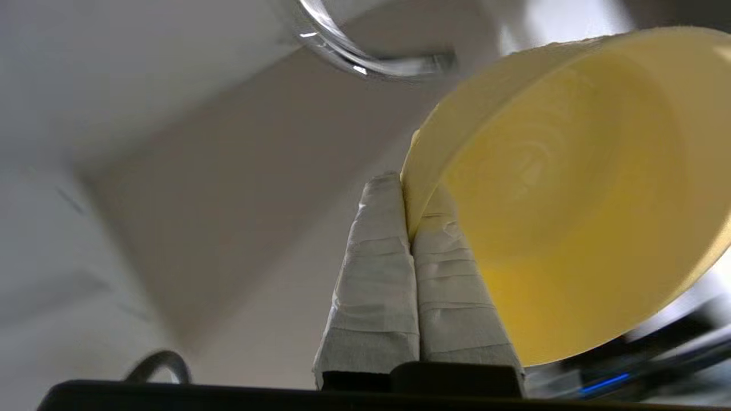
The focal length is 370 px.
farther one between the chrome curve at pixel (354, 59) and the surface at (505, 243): chrome curve at pixel (354, 59)
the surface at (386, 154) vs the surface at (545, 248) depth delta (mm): 407
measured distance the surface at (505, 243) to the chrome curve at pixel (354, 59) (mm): 164
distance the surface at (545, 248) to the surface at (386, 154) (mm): 426
